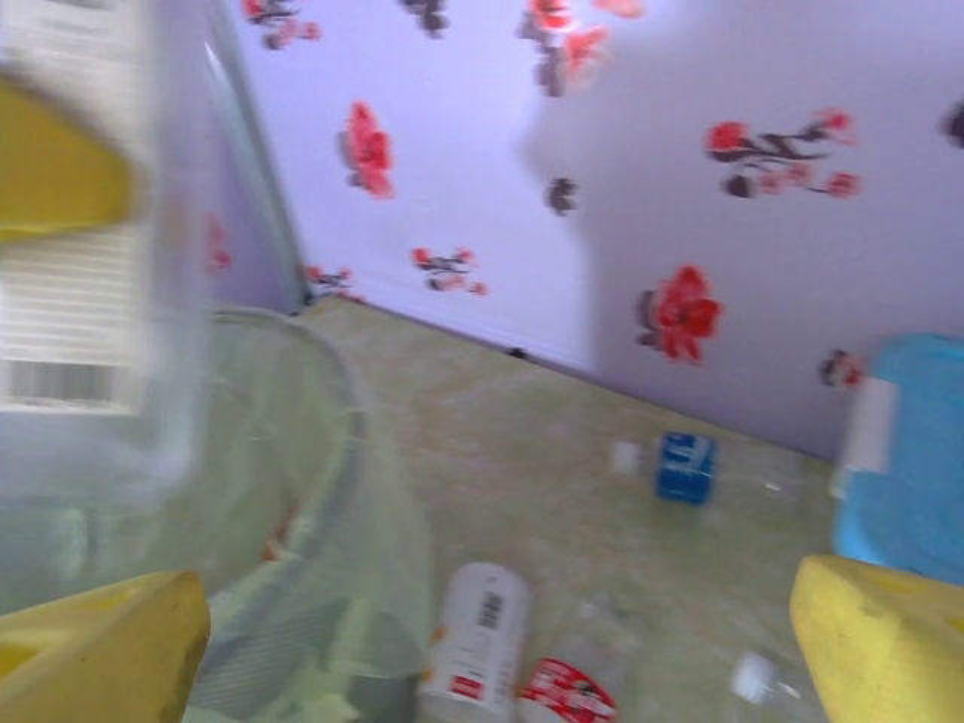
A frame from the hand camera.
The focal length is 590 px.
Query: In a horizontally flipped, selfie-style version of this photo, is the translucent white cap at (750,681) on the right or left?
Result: Left
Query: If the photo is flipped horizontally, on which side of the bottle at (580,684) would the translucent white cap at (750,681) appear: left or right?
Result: Left
